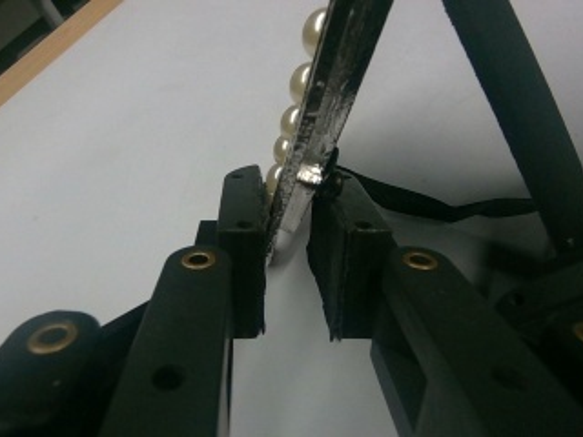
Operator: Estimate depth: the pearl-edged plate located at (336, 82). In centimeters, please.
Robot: 8.0
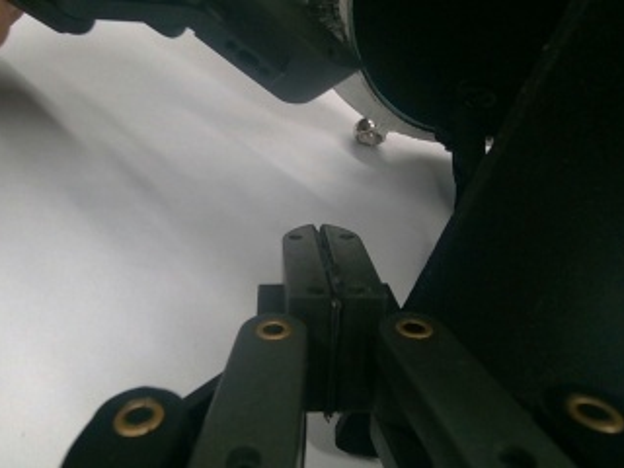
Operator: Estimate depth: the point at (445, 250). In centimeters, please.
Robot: 8.0
